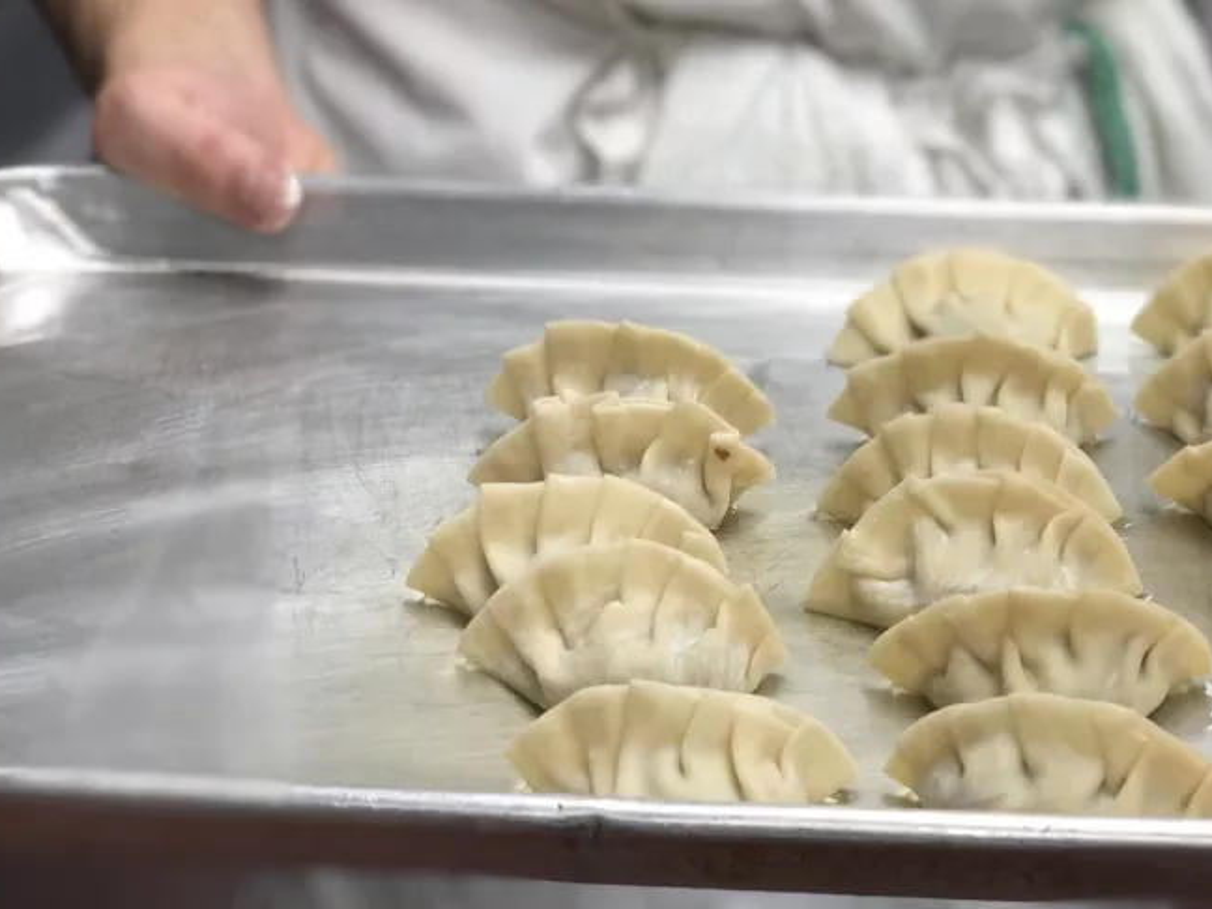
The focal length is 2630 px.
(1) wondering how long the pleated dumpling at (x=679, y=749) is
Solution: 87 millimetres
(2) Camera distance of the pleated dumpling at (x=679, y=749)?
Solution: 673 millimetres
